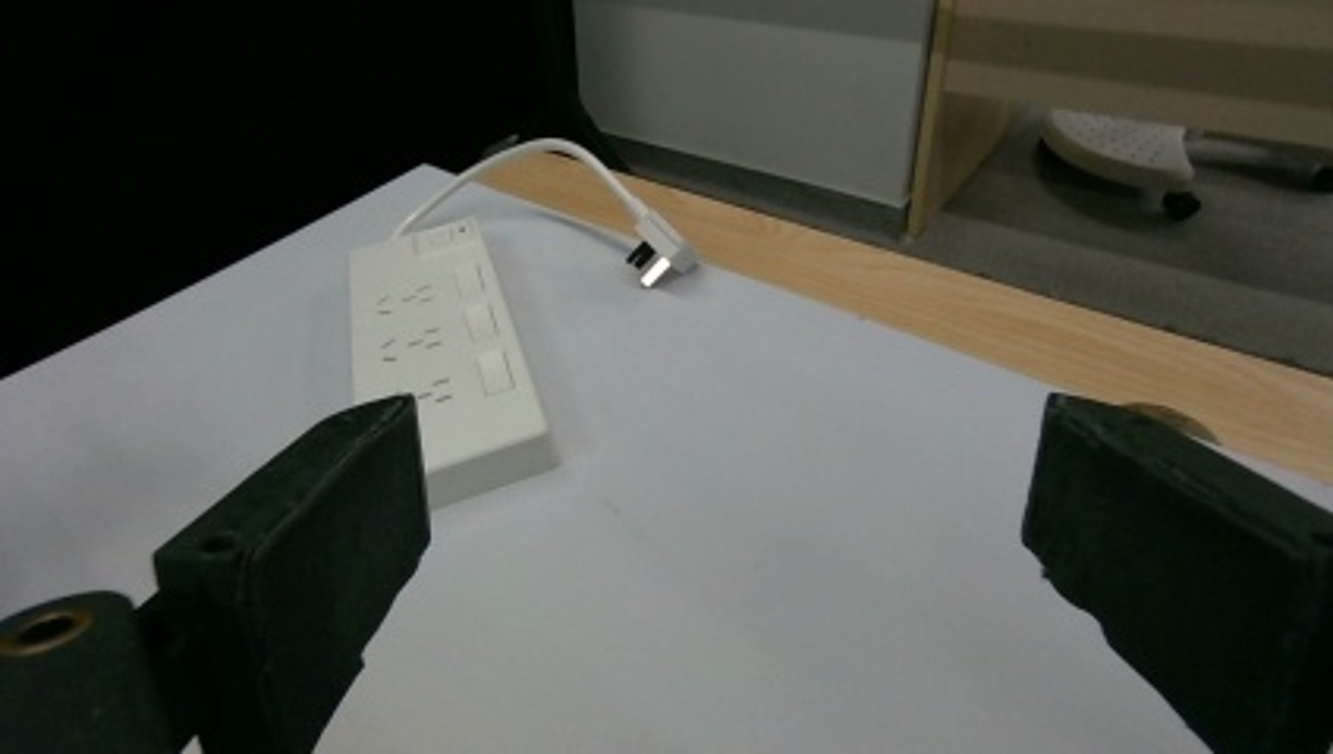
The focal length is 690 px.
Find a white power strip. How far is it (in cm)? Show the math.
Position in the image: (438, 350)
Endpoints: (357, 391), (518, 337)
Apparent span = √((518 − 357)² + (391 − 337)²) = 170 px
Physical span ≈ 8.2 cm
Distance = focal length × physical span ÷ apparent span = 690 × 8.2 ÷ 170 = 33.3 cm
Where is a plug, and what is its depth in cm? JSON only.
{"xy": [664, 252], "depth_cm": 39.1}
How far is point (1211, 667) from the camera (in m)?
0.069
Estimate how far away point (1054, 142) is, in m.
1.575
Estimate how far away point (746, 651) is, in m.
0.243
